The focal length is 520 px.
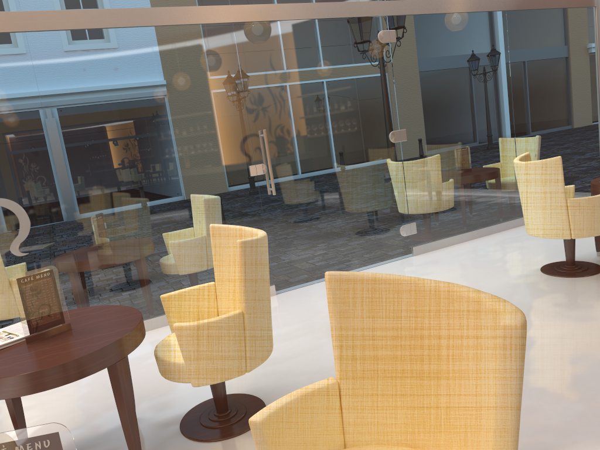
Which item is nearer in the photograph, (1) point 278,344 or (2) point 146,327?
(1) point 278,344

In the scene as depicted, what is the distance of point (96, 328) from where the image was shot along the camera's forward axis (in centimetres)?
253

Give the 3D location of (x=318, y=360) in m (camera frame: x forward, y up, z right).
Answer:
(3.40, -0.89, 0.12)

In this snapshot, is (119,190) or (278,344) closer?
(278,344)

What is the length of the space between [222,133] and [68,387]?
93.0 inches

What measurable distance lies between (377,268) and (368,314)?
378 centimetres

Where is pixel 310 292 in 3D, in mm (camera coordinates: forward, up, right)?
(4876, -635, 102)

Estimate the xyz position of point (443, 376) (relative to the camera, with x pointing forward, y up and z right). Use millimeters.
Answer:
(1509, -440, 416)

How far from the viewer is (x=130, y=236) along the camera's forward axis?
4.33 meters

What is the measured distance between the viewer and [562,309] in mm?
3646

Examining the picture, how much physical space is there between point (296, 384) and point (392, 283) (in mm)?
1737

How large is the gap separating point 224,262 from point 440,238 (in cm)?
338

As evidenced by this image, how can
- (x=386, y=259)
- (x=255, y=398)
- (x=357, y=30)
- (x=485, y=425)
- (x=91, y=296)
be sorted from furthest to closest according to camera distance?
(x=386, y=259)
(x=357, y=30)
(x=91, y=296)
(x=255, y=398)
(x=485, y=425)

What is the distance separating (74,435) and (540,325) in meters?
2.95

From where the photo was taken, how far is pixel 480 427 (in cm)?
137

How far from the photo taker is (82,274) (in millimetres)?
4199

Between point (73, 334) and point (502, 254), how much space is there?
13.6ft

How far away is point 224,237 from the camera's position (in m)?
3.04

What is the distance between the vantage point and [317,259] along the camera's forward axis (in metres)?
5.13

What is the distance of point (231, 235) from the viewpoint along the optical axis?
3013 millimetres

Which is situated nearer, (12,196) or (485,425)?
(485,425)

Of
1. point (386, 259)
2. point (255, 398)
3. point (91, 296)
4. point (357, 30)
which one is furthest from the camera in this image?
point (386, 259)

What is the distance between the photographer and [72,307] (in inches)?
165
